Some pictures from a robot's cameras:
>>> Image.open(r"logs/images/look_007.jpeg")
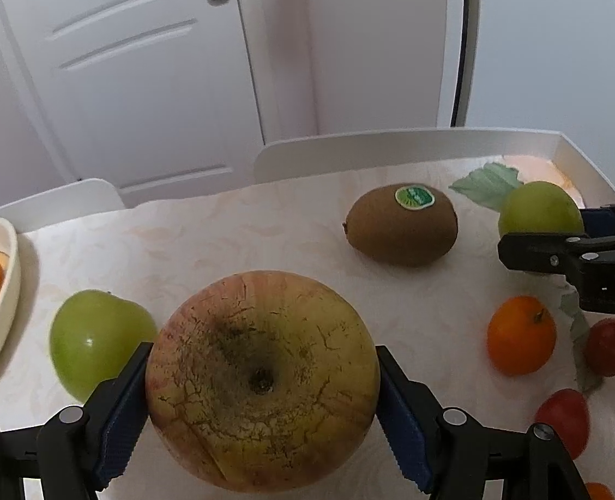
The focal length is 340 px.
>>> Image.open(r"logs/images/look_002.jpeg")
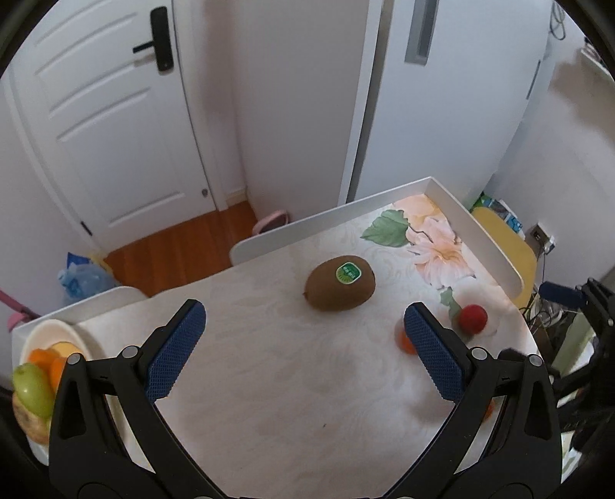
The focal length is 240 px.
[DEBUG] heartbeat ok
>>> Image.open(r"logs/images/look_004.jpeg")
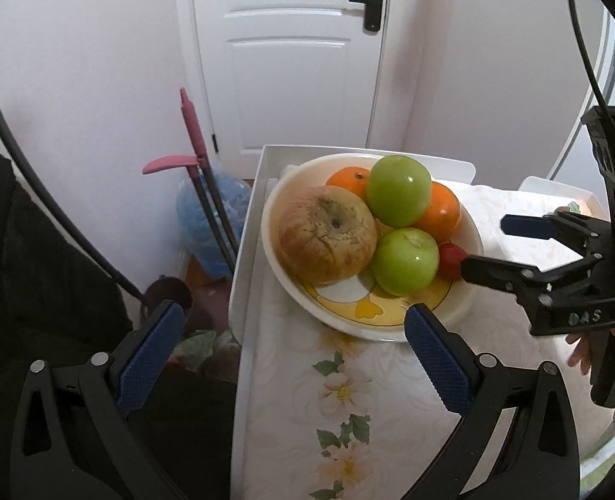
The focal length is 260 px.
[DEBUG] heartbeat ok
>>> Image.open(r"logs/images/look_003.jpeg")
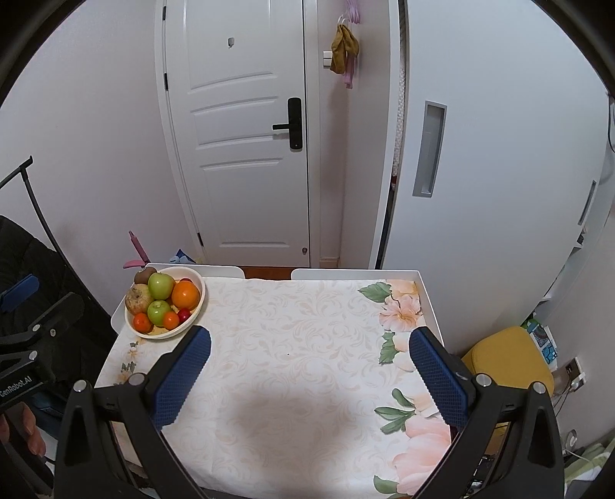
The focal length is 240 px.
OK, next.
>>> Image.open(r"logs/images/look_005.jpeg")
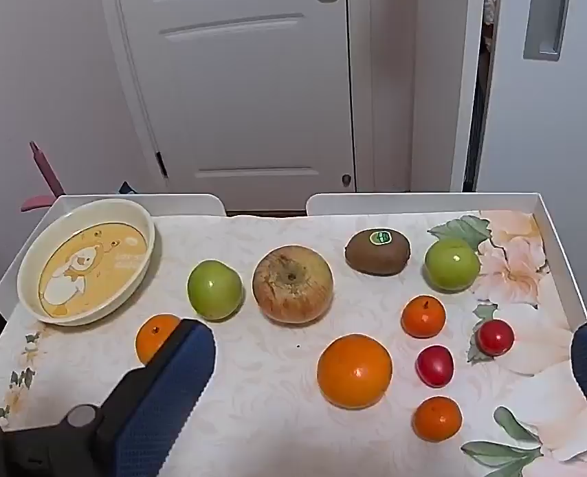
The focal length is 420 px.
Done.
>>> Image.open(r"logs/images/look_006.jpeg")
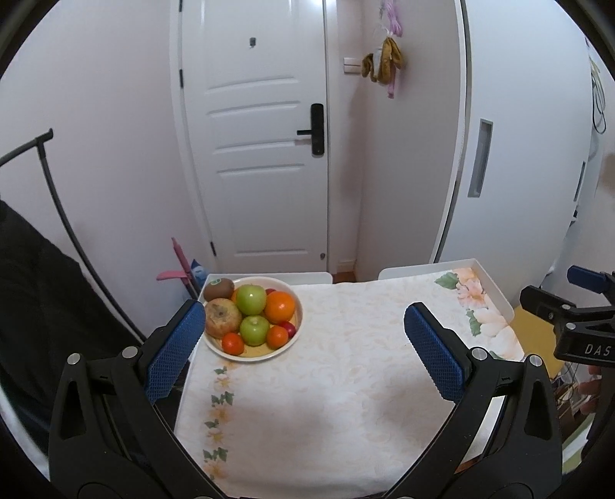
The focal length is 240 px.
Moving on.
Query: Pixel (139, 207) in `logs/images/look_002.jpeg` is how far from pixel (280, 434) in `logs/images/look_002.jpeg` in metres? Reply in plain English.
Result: The Euclidean distance from pixel (280, 434) in `logs/images/look_002.jpeg` to pixel (139, 207) in `logs/images/look_002.jpeg` measures 1.220 m.
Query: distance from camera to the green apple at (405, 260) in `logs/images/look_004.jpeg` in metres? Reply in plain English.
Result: The green apple at (405, 260) in `logs/images/look_004.jpeg` appears at a camera distance of 0.171 m.
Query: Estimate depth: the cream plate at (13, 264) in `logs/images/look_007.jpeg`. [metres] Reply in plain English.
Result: Looking through the camera, the cream plate at (13, 264) in `logs/images/look_007.jpeg` is about 0.158 m away.
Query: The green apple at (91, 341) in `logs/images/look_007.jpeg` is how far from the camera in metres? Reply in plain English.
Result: Seen from the camera, the green apple at (91, 341) in `logs/images/look_007.jpeg` lies at a depth of 0.110 m.
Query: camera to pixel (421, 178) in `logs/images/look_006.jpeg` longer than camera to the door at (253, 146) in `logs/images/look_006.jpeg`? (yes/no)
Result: No.
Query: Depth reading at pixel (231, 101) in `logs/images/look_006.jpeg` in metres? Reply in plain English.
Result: The depth at pixel (231, 101) in `logs/images/look_006.jpeg` is 1.021 m.
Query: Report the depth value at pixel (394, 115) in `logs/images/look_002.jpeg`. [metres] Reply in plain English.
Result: Looking through the camera, pixel (394, 115) in `logs/images/look_002.jpeg` is about 0.275 m away.
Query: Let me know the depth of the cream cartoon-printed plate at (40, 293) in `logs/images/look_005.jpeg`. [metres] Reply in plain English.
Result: The cream cartoon-printed plate at (40, 293) in `logs/images/look_005.jpeg` lies at roughly 0.460 m from the camera.
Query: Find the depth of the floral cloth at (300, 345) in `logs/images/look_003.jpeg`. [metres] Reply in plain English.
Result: Looking through the camera, the floral cloth at (300, 345) in `logs/images/look_003.jpeg` is about 0.383 m away.
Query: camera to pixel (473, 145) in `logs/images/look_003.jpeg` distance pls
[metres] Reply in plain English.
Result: Seen from the camera, pixel (473, 145) in `logs/images/look_003.jpeg` lies at a depth of 0.345 m.
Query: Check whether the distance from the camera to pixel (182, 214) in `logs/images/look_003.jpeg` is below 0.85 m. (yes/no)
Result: No.
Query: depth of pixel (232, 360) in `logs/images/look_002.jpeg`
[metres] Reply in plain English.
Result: From where the picture was taken, pixel (232, 360) in `logs/images/look_002.jpeg` is about 0.176 m away.
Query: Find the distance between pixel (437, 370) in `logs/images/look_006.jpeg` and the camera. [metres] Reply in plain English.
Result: Looking through the camera, pixel (437, 370) in `logs/images/look_006.jpeg` is about 0.072 m away.
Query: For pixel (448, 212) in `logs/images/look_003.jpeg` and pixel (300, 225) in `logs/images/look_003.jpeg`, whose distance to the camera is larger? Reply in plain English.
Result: Comparing pixel (300, 225) in `logs/images/look_003.jpeg` and pixel (448, 212) in `logs/images/look_003.jpeg`, the more distant object is pixel (300, 225) in `logs/images/look_003.jpeg`.
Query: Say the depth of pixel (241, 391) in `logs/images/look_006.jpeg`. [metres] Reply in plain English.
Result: The range from the camera to pixel (241, 391) in `logs/images/look_006.jpeg` is 0.300 m.
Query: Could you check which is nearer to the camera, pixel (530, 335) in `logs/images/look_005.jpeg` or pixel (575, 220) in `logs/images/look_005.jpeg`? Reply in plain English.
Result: Of pixel (575, 220) in `logs/images/look_005.jpeg` and pixel (530, 335) in `logs/images/look_005.jpeg`, the one nearer the lens is pixel (530, 335) in `logs/images/look_005.jpeg`.
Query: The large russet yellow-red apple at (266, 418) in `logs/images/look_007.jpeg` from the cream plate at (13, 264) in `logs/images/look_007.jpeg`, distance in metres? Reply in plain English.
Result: In the real scene, the large russet yellow-red apple at (266, 418) in `logs/images/look_007.jpeg` and the cream plate at (13, 264) in `logs/images/look_007.jpeg` are separated by 0.205 m, point to point.
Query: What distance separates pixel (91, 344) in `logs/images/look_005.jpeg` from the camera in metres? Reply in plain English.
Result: The camera sees pixel (91, 344) in `logs/images/look_005.jpeg` at a depth of 0.410 m.
